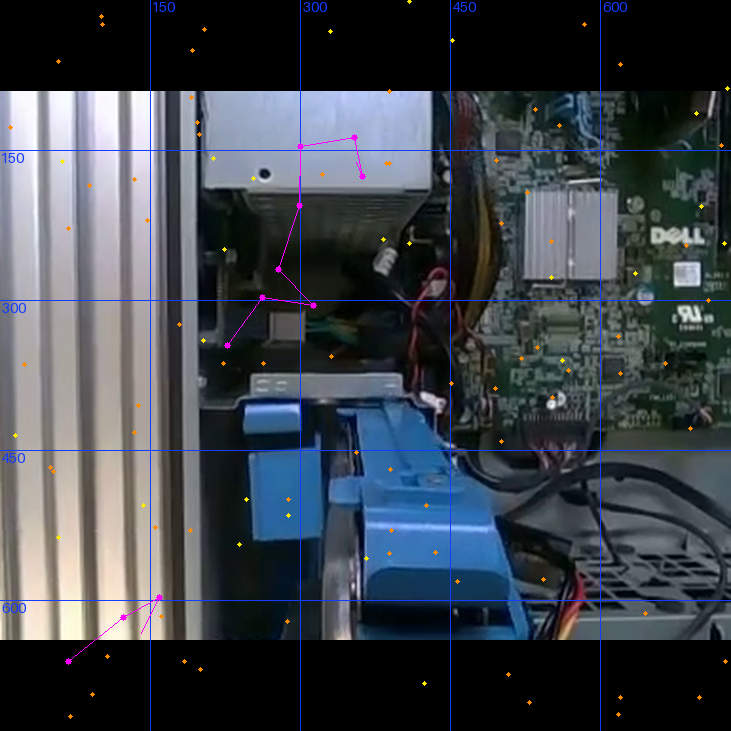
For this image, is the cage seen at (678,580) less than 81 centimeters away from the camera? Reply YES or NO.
YES
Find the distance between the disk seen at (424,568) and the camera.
10.6 centimeters
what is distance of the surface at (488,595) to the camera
10.6 centimeters
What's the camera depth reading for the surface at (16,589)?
36.7 centimeters
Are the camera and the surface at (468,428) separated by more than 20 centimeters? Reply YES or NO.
YES
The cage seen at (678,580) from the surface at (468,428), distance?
11.2 centimeters
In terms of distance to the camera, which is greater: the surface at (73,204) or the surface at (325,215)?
the surface at (73,204)
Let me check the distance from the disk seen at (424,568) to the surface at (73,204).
31.7 centimeters
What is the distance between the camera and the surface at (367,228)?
26.8 centimeters
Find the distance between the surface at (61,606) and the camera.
36.9 centimeters
